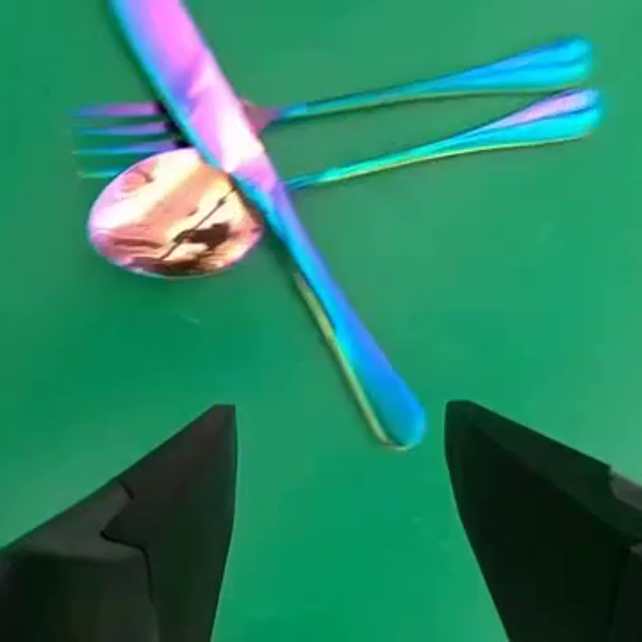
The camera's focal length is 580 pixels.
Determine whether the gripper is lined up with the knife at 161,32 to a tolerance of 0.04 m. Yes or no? no
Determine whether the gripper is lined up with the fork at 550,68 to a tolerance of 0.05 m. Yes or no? no
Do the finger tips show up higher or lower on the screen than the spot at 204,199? In the photo, the finger tips appear lower than the spot at 204,199.
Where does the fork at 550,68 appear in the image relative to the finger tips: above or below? In the image, the fork at 550,68 is above the finger tips.
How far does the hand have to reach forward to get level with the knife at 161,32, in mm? Roughly 109 mm ahead of the tips.
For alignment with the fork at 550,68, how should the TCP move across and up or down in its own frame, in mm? The gripper should go 95 mm to the right and 71 mm up.
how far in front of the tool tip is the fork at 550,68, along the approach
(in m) 0.148 m more.
